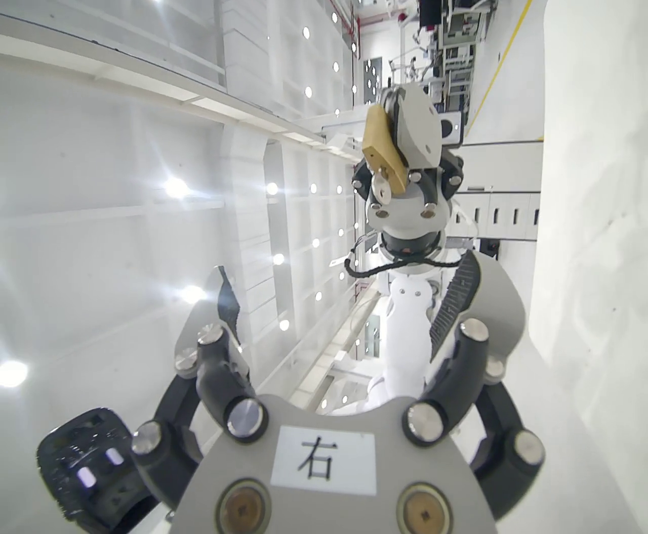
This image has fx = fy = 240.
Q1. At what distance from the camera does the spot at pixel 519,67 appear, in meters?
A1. That's 2.624 m.

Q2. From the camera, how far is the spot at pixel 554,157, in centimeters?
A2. 37.5 cm or so.

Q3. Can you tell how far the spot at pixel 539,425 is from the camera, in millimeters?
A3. It's roughly 1619 mm from the lens.

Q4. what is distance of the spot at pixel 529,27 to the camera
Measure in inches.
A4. Depth: 87.6 in.

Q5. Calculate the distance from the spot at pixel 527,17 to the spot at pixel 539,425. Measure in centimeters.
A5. They're about 378.6 cm apart.

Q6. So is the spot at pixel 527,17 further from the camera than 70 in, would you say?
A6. Yes

